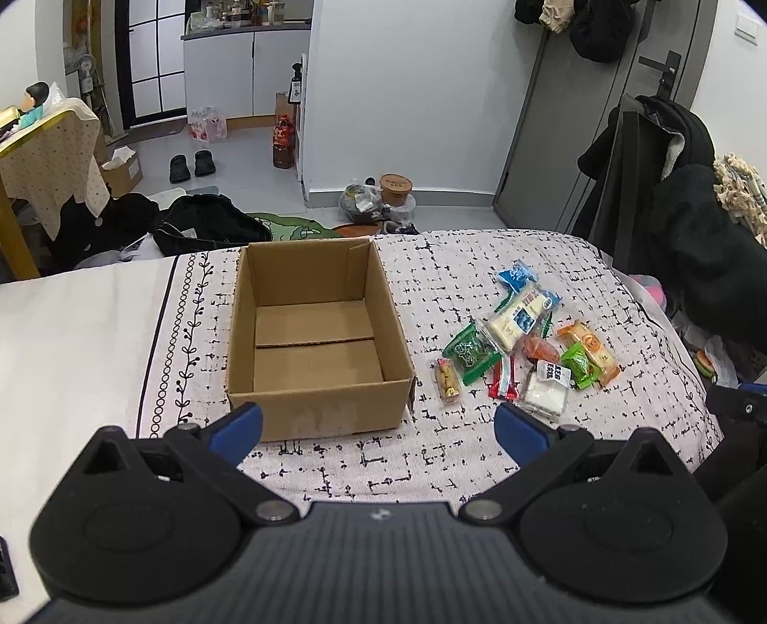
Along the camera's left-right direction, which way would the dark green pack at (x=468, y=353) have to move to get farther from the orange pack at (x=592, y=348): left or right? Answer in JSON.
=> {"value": "left"}
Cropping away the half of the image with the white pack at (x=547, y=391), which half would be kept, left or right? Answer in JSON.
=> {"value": "left"}
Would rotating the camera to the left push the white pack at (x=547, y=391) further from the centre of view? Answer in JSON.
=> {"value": "yes"}
